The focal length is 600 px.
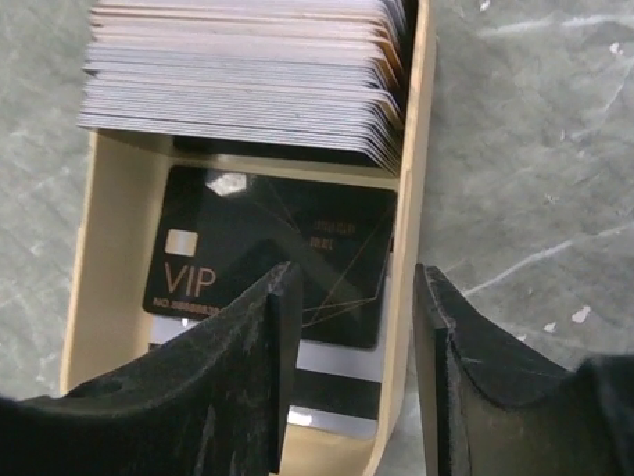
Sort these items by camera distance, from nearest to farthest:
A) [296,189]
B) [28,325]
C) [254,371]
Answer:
[254,371] < [296,189] < [28,325]

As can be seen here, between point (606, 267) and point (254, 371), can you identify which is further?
point (606, 267)

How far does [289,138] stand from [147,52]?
0.160 ft

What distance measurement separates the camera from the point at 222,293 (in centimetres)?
21.6

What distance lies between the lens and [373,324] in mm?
204

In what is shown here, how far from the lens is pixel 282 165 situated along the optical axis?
0.22m

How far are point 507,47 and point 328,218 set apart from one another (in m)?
0.09

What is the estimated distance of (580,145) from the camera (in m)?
0.19

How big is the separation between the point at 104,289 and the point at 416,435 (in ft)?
0.38

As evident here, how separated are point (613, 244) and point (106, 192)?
166mm

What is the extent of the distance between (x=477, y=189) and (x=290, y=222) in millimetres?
66

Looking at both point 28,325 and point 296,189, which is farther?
point 28,325

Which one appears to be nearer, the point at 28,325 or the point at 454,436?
the point at 454,436

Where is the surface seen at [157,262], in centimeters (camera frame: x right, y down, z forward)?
(-5.6, 0.9, 22.3)

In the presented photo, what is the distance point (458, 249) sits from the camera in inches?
8.02

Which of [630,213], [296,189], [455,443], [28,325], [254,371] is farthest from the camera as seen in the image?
[28,325]

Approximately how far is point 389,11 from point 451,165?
0.215 ft

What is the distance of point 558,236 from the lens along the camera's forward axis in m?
0.19

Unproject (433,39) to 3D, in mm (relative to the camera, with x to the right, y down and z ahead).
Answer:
(36, -61, 180)

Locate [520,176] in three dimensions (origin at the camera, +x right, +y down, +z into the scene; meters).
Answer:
(0.069, -0.021, 0.198)

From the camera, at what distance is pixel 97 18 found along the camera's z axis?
175 mm

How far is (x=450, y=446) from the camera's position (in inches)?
3.42

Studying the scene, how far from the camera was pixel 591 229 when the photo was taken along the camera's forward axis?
7.54 inches
